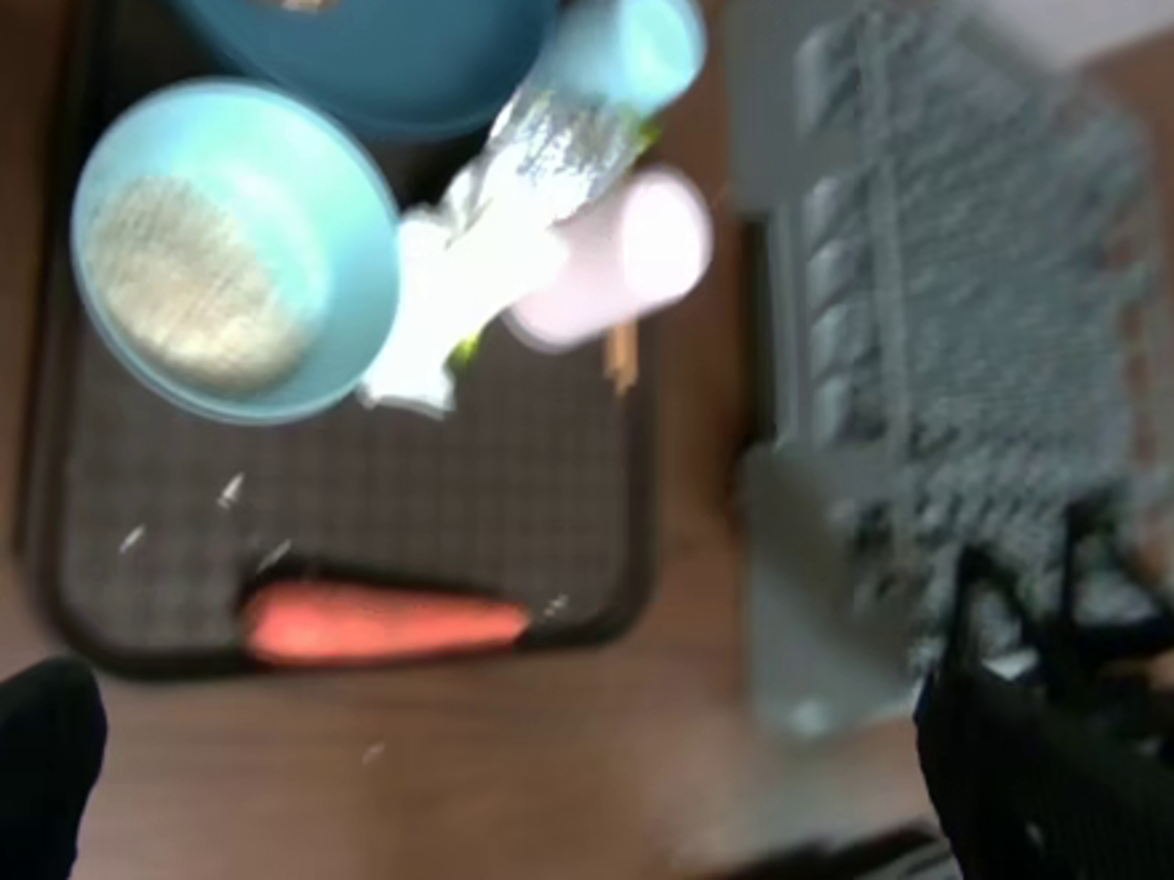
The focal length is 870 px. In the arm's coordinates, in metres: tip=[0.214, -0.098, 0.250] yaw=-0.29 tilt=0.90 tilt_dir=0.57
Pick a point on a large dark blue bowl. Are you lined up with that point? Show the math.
Large dark blue bowl: pixel (409, 57)
Where the gripper would land if lowered straight down: (32, 602)
Offset right in the image ~ 0.131 m
Offset up in the image ~ 0.248 m
Image right, in the arm's axes = (cos(yaw), sin(yaw)) = (cos(-0.29), sin(-0.29)) = (0.958, -0.286)
Image up, in the arm's axes = (-sin(yaw), cos(yaw)) = (0.286, 0.958)
Move = offset right * image right + offset up * image up = 0.131 * (0.958, -0.286) + 0.248 * (0.286, 0.958) = (0.196, 0.200) m
Target = tip + move = (0.214, -0.098) + (0.196, 0.200) = (0.410, 0.102) m
Distance to move = sqrt(0.196**2 + 0.200**2) = 0.280 m
Lined up (within 0.02 m)? 0.280 >= 0.02, so no
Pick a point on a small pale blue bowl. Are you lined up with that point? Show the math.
Small pale blue bowl: pixel (225, 134)
Where the gripper would land if lowered straight down: (32, 602)
Offset right in the image ~ 0.040 m
Offset up in the image ~ 0.170 m
Image right, in the arm's axes = (cos(yaw), sin(yaw)) = (cos(-0.29), sin(-0.29)) = (0.958, -0.286)
Image up, in the arm's axes = (-sin(yaw), cos(yaw)) = (0.286, 0.958)
Move = offset right * image right + offset up * image up = 0.040 * (0.958, -0.286) + 0.170 * (0.286, 0.958) = (0.087, 0.151) m
Target = tip + move = (0.214, -0.098) + (0.087, 0.151) = (0.301, 0.053) m
Distance to move = sqrt(0.087**2 + 0.151**2) = 0.174 m
Lined up (within 0.02 m)? 0.174 >= 0.02, so no
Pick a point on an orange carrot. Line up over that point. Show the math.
Orange carrot: pixel (313, 625)
Where the gripper would land if lowered straight down: (32, 602)
Offset right in the image ~ 0.091 m
Offset up in the image ~ -0.010 m
Image right, in the arm's axes = (cos(yaw), sin(yaw)) = (cos(-0.29), sin(-0.29)) = (0.958, -0.286)
Image up, in the arm's axes = (-sin(yaw), cos(yaw)) = (0.286, 0.958)
Move = offset right * image right + offset up * image up = 0.091 * (0.958, -0.286) + (-0.010) * (0.286, 0.958) = (0.084, -0.036) m
Target = tip + move = (0.214, -0.098) + (0.084, -0.036) = (0.298, -0.134) m
Distance to move = sqrt(0.084**2 + (-0.036)**2) = 0.091 m
Lined up before the move (within 0.02 m)? 0.091 >= 0.02, so no
